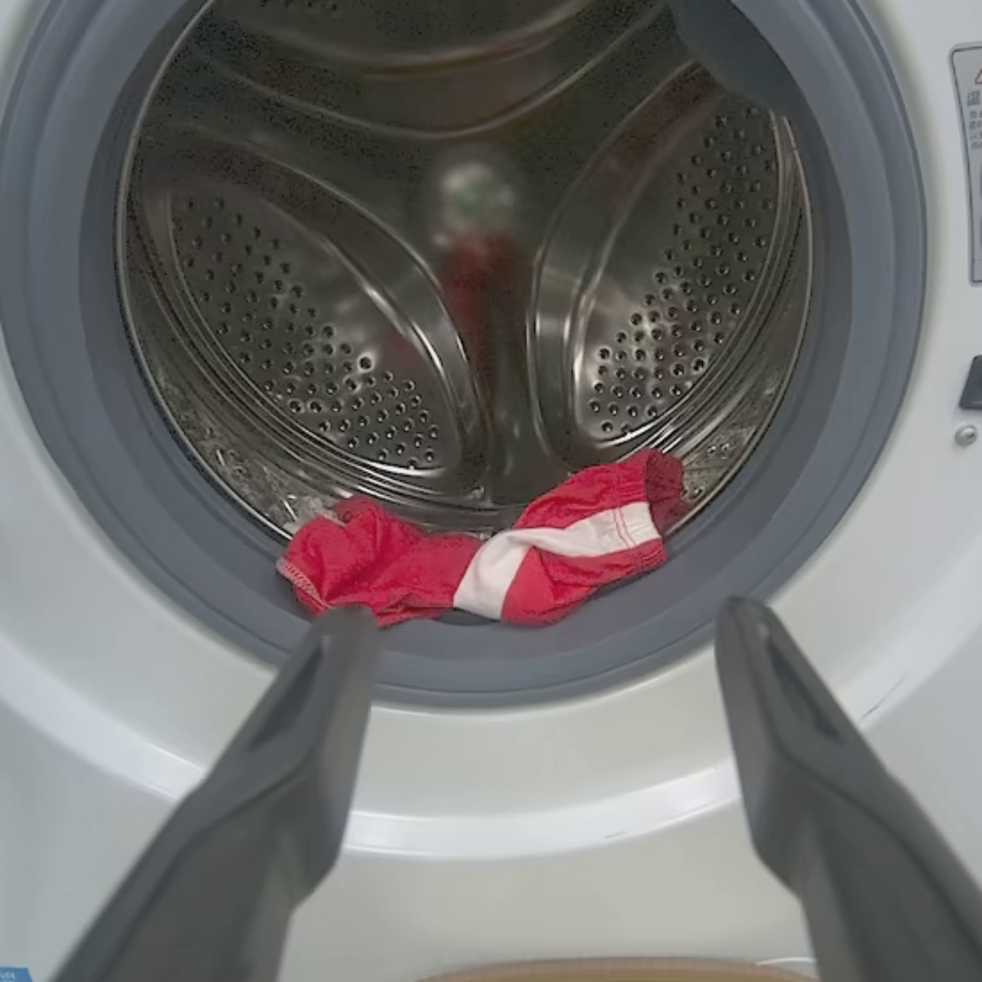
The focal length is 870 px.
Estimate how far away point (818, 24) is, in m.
0.275
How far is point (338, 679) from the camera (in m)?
0.092
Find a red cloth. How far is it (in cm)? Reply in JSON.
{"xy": [515, 575], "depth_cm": 42.8}
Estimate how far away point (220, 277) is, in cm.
66.4
